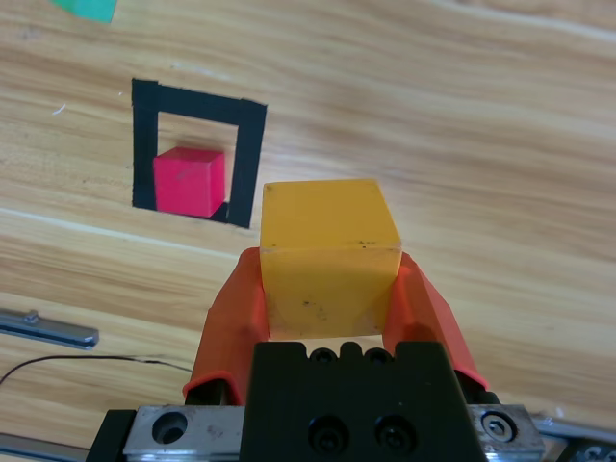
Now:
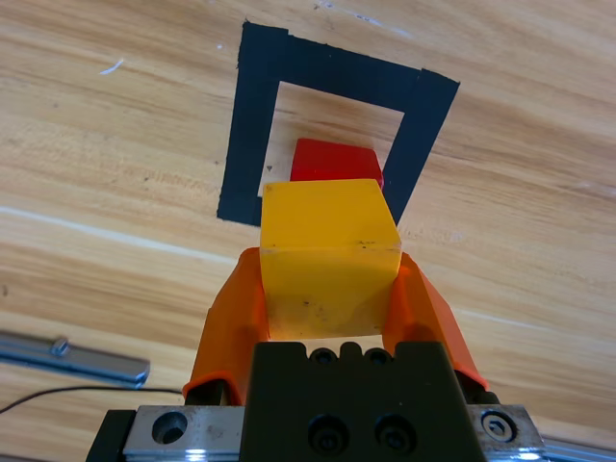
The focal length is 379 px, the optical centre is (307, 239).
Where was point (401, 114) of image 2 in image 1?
[236, 126]
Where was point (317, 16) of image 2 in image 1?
[173, 72]
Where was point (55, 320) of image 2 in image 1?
[28, 295]
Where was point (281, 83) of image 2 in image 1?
[159, 112]
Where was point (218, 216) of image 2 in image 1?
[133, 205]
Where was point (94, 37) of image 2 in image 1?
[48, 92]
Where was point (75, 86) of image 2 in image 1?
[37, 122]
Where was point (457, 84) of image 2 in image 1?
[265, 106]
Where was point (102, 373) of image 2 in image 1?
[60, 337]
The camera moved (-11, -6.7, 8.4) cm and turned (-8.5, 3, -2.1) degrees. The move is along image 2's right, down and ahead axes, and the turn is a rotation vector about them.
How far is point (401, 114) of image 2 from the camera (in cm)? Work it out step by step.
Same point in image 1: (236, 126)
Lens distortion: small
Corrected for the turn = (236, 126) rotated by (8.5, -3, 2.1) degrees = (216, 57)
Disparity in x = 216 − 401 = -185 px
Pixels from centre = 216 − 307 = -91 px
Depth = (focal length × move right − pixels from centre × move ahead) ÷ disparity = (379 × (-11) − (-91) × 8.4) ÷ (-185) = (-4169 − (-764.4)) ÷ (-185) = -3404.6 ÷ (-185) = 18.4 cm
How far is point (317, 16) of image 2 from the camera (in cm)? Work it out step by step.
Same point in image 1: (173, 72)
Lens distortion: small
Corrected for the turn = (173, 72) rotated by (8.5, -3, 2.1) degrees = (146, -11)
Disparity in x = 146 − 317 = -171 px
Pixels from centre = 146 − 307 = -161 px
Depth = (focal length × move right − pixels from centre × move ahead) ÷ disparity = (379 × (-11) − (-161) × 8.4) ÷ (-171) = (-4169 − (-1352.4)) ÷ (-171) = -2816.6 ÷ (-171) = 16.5 cm
